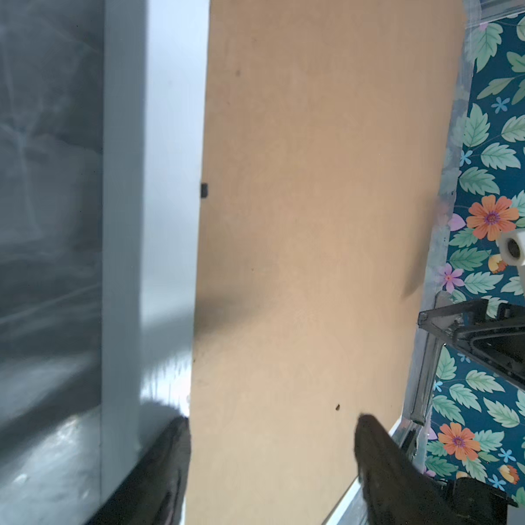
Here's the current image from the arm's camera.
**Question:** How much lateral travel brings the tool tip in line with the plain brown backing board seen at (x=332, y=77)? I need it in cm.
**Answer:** Right by 2.9 centimeters

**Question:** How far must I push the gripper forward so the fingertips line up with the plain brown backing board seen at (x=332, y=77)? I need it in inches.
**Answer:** Roughly 4.2 inches

